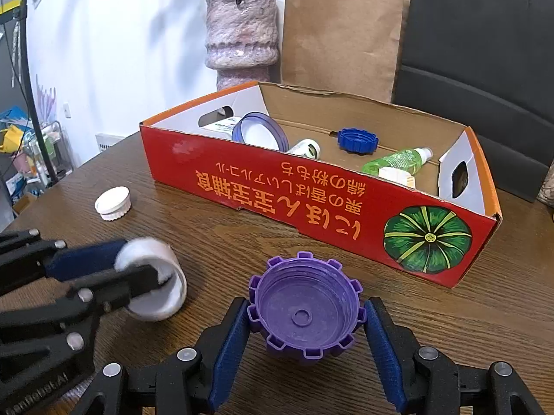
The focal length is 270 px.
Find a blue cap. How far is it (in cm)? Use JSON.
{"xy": [355, 141], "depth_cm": 31.6}
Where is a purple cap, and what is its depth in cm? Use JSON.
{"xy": [305, 307], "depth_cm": 11.8}
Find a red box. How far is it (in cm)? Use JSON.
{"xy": [431, 230], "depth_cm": 15.5}
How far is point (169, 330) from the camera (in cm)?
14.2
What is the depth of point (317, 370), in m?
0.133
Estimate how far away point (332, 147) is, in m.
0.341
